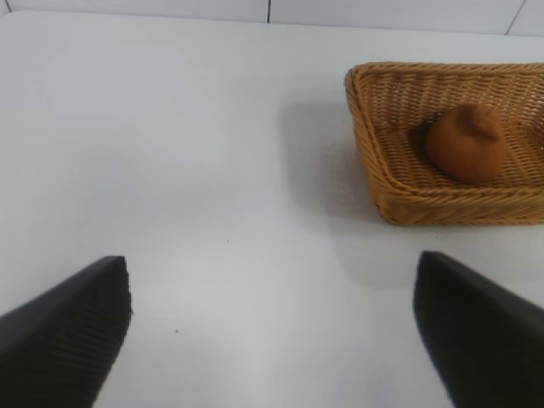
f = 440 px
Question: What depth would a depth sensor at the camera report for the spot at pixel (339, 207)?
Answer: 45.6 cm

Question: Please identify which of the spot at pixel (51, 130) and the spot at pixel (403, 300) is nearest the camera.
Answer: the spot at pixel (403, 300)

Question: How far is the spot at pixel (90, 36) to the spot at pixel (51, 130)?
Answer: 19.9 cm

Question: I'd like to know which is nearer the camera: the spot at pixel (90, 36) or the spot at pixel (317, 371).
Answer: the spot at pixel (317, 371)

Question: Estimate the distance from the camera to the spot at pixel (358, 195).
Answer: 46.9 cm

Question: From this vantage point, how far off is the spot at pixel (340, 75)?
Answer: 61.6 cm

